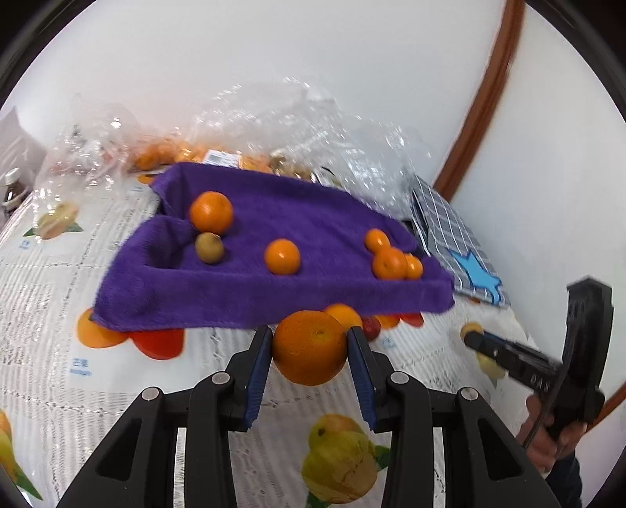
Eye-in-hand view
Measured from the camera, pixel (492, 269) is 42.6 centimeters away.
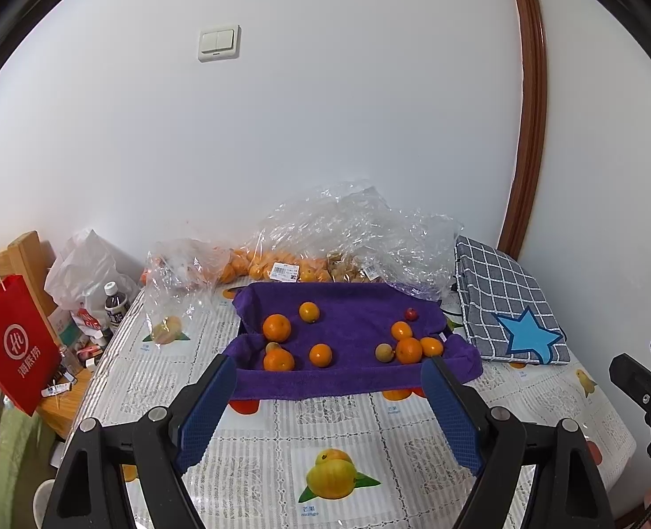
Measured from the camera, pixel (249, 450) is 24.1 centimeters away.
